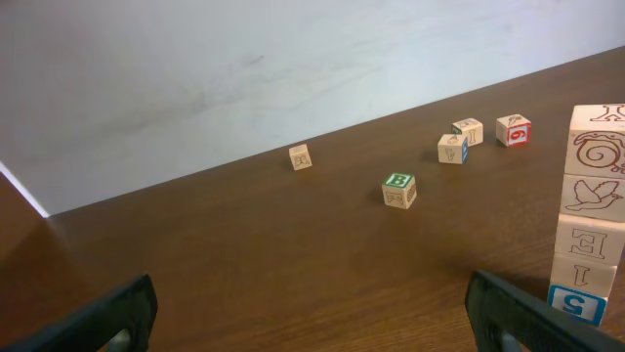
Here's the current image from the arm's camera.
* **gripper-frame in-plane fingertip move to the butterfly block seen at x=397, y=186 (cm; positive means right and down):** (9.9, 10.1)
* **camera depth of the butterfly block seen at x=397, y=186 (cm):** 37.1
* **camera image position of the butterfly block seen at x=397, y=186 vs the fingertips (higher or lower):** higher
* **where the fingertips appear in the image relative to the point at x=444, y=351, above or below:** above
